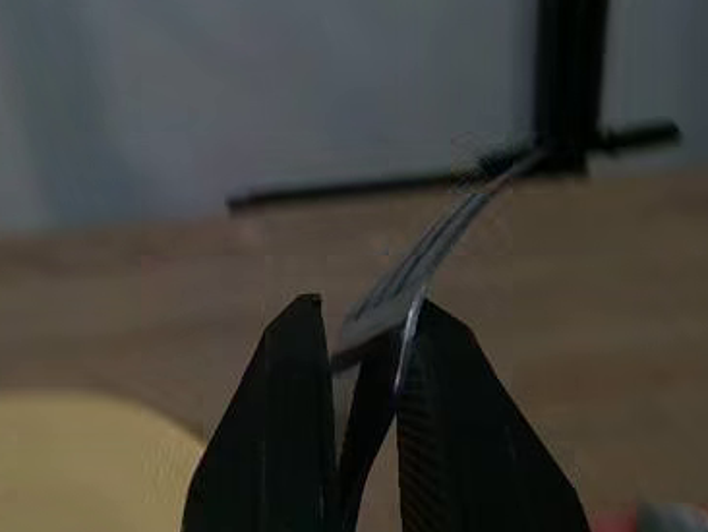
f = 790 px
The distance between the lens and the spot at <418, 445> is 8.3 centimeters.
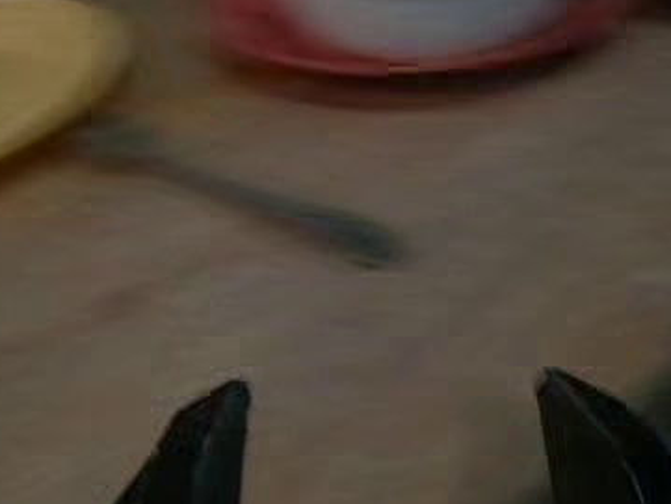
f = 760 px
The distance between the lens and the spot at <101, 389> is 20.6 centimeters.
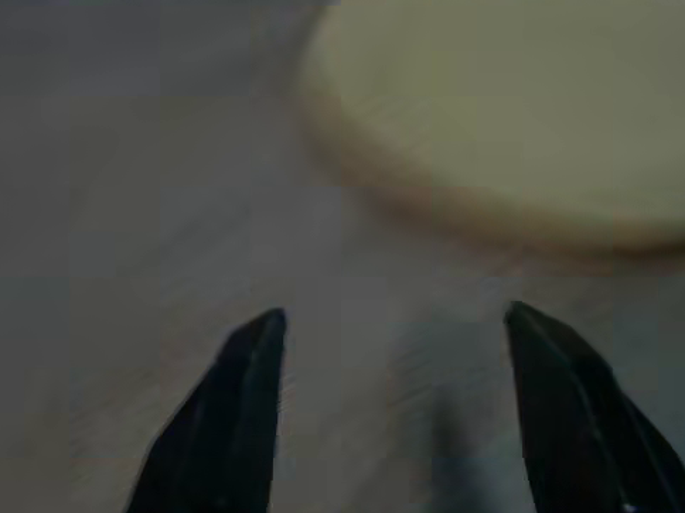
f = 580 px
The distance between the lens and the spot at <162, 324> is 17.1 centimeters.
